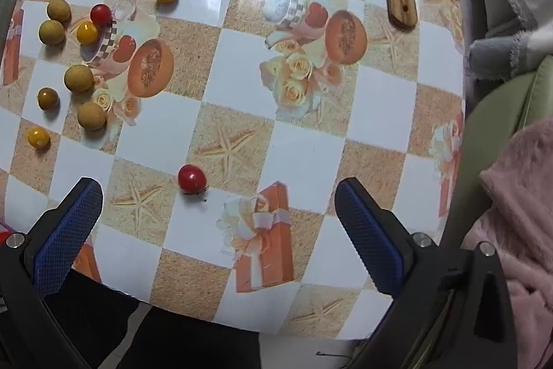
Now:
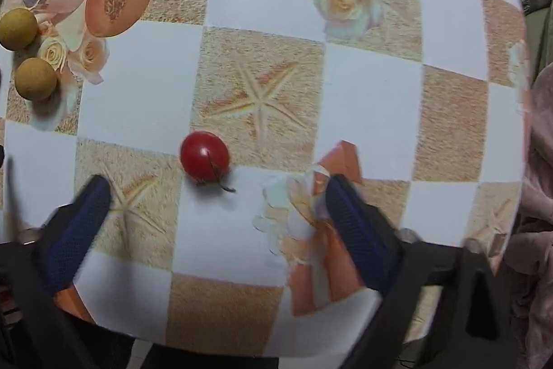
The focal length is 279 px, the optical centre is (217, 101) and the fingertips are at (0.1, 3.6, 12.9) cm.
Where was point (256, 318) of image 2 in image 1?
[212, 288]
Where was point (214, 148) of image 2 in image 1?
[197, 175]
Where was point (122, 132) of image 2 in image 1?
[143, 157]
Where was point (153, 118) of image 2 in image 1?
[164, 152]
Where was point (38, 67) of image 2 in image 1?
[95, 110]
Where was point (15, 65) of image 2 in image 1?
[73, 101]
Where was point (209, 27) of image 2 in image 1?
[205, 103]
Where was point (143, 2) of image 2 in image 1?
[166, 79]
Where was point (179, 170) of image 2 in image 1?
[176, 185]
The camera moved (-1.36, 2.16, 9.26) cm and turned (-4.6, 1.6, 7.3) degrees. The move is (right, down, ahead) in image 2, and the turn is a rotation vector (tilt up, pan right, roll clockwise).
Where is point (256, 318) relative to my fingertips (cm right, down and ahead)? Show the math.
In image 1: (212, 288)
Lens distortion: too large to triangulate
Depth ≈ 12.3 cm
Right of the camera ≈ 2.3 cm
Down from the camera ≈ 12.4 cm
Offset = (right, down, depth) - fingertips = (2.3, 12.4, 12.3) - (0.1, 3.6, 12.9) = (2.2, 8.8, -0.6) cm
Between the fingers? no
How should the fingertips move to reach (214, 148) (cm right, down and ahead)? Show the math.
In image 1: (197, 175)
Lens distortion: small
Without the rotation = (197, 175) rotated by (4.6, -1.6, -7.3) degrees = (198, 154)
Disparity in x = 198 - 214 = -16 px
Pixels from centre = 198 - 217 = -19 px
Depth = (focal length × move right - pixels from centre × move ahead) / disparity = (279 × (-1.36) - (-19) × 9.26) / (-16) = (-379.44 - (-175.94)) / (-16) = -203.5 / (-16) = 12.7 cm
Right of the camera = (x - centre x) × depth / focal length = (214 - 217) × 12.7 / 279 = -0.1 cm
Down from the camera = (y - centre y) × depth / focal length = (148 - 101) × 12.7 / 279 = 2.1 cm
Offset = (right, down, depth) - fingertips = (-0.1, 2.1, 12.7) - (0.1, 3.6, 12.9) = (-0.2, -1.5, -0.2) cm
Between the fingers? maybe
